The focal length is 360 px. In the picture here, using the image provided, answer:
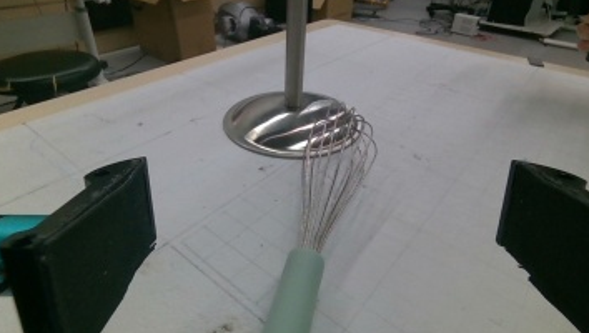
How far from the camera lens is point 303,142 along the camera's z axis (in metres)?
0.344

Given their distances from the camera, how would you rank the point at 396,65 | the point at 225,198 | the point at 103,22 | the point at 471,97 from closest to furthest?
the point at 225,198, the point at 471,97, the point at 396,65, the point at 103,22

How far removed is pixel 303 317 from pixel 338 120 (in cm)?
23.9

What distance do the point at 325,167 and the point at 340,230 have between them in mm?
76

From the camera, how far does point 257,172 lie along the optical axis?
31.0 cm

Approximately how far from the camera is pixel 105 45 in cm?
220.8

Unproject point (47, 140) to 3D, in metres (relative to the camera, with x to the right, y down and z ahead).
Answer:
(-0.236, -0.025, 0.337)

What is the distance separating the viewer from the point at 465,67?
55.8cm

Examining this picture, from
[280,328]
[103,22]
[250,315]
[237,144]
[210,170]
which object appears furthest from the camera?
[103,22]

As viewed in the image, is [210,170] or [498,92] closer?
[210,170]

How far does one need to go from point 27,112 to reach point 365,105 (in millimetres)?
381

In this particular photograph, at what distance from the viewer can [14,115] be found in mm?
377

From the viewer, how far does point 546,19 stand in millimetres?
3191

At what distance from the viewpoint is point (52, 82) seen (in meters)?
0.987

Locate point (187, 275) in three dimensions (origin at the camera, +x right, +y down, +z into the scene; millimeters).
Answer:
(-65, 66, 219)

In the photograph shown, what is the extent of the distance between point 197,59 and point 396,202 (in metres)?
0.403

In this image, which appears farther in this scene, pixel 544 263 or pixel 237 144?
pixel 237 144

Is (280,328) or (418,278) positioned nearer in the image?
(280,328)

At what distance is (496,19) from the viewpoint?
3.072 m

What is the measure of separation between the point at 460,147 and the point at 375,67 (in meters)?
0.231

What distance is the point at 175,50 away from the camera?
2.110 m

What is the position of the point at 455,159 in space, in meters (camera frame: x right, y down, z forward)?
(0.151, -0.007, 0.341)

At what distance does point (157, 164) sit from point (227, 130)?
3.10 inches
